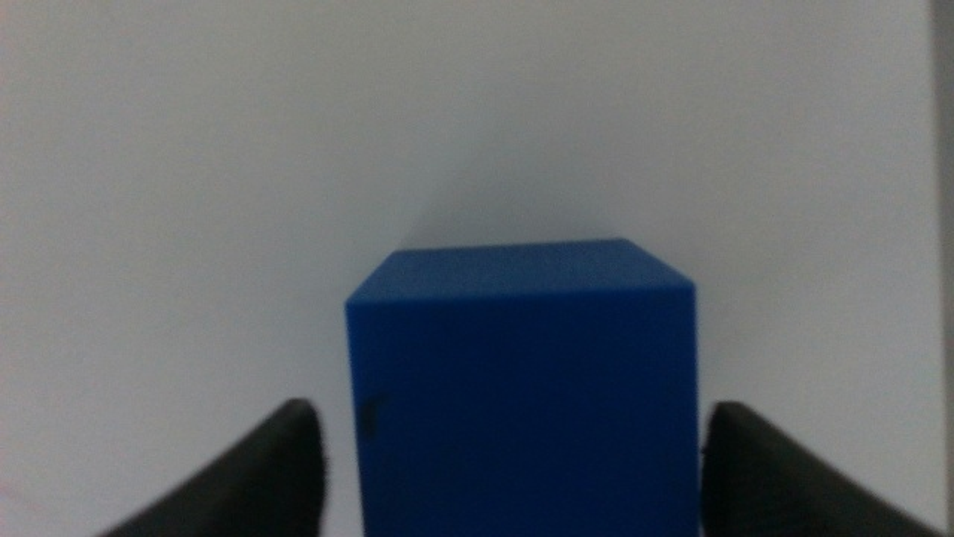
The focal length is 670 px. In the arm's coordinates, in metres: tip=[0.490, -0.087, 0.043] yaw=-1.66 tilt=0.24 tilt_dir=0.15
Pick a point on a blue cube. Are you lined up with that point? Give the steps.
Blue cube: at (522, 387)
Spot straight below the gripper: (515, 446)
Gap right in the image ≈ 0.001 m
Gap up in the image ≈ 0.013 m
Image right, in the arm's axes = (cos(yaw), sin(yaw)) = (cos(-1.66), sin(-1.66)) = (-0.089, -0.996)
Image up, in the arm's axes = (-sin(yaw), cos(yaw)) = (0.996, -0.089)
Move = gap right × image right + gap up × image up = 0.001 × (-0.089, -0.996) + 0.013 × (0.996, -0.089) = (0.013, -0.002) m
New position = tip + move = (0.490, -0.087) + (0.013, -0.002) = (0.503, -0.089) m
Length of the move = √(0.013² + (-0.002)²) = 0.013 m
Lined up (within 0.02 m)? 0.013 < 0.02, so yes
